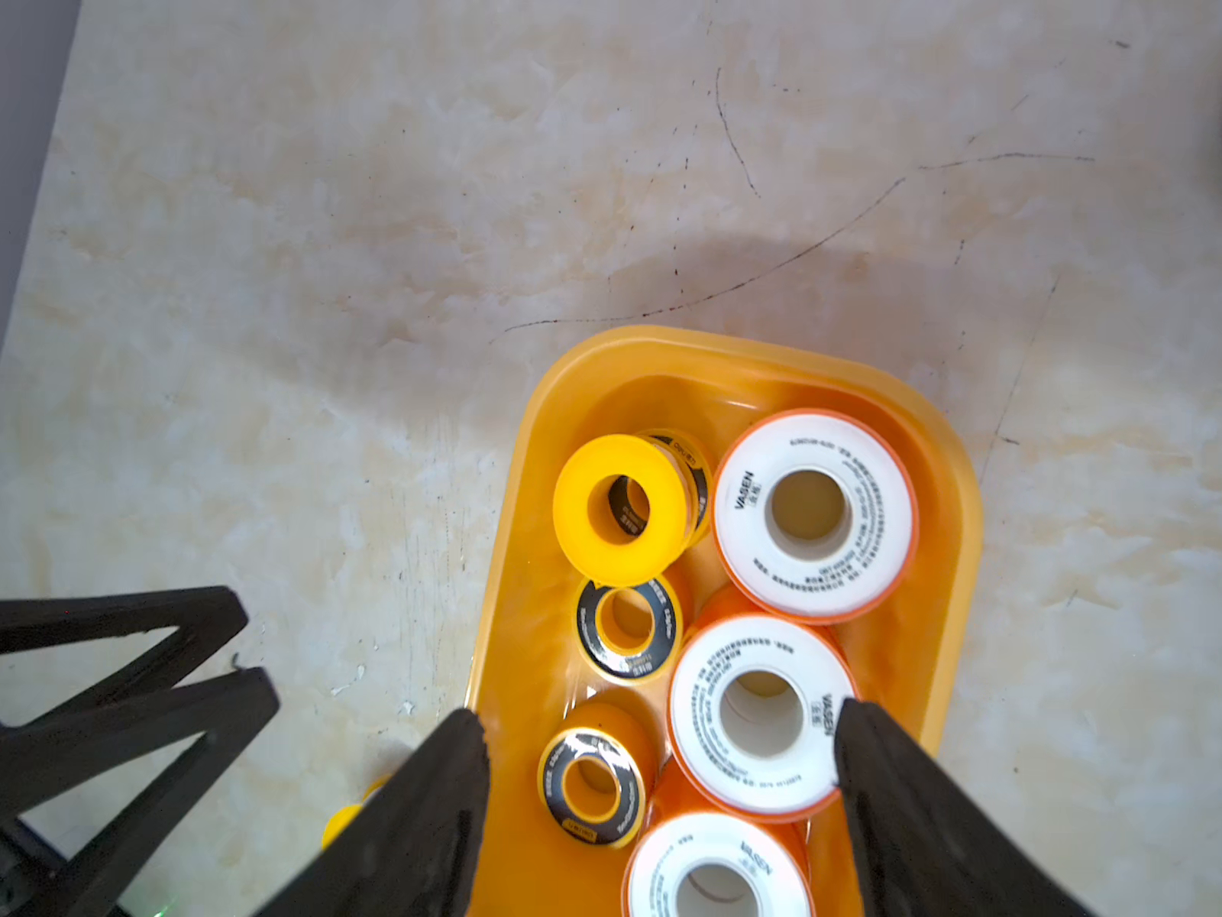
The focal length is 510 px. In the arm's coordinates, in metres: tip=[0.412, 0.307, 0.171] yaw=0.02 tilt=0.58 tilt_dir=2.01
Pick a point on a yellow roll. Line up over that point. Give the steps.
Yellow roll: at (617, 509)
Going straight down, the gripper lands at: (736, 605)
Error right in the image: about -0.054 m
Error up in the image: about 0.032 m
Image right, in the arm's axes = (cos(yaw), sin(yaw)) = (cos(0.02), sin(0.02)) = (1.000, 0.020)
Image up, in the arm's axes = (-sin(yaw), cos(yaw)) = (-0.020, 1.000)
Move = error right * image right + error up * image up = -0.054 * (1.000, 0.020) + 0.032 * (-0.020, 1.000) = (-0.055, 0.031) m
Target = tip + move = (0.412, 0.307) + (-0.055, 0.031) = (0.357, 0.338) m
Length of the move = sqrt((-0.055)^2 + 0.031^2) = 0.063 m
Lined up before moving (within 0.02 m)? 0.063 >= 0.02, so no
